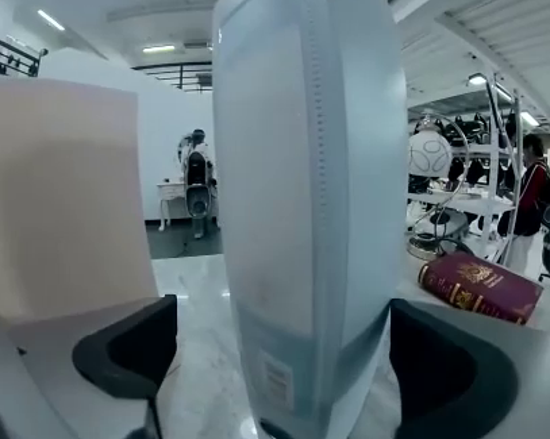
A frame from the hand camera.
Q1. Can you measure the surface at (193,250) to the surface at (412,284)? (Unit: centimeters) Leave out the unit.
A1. 233.9

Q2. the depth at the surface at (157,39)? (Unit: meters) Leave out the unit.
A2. 5.010

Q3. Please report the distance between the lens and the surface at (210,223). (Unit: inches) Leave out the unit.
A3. 122.4

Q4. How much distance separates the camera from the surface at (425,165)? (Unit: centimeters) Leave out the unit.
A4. 43.3

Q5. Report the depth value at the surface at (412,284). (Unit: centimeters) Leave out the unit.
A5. 40.3

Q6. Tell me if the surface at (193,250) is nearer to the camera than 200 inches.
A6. yes

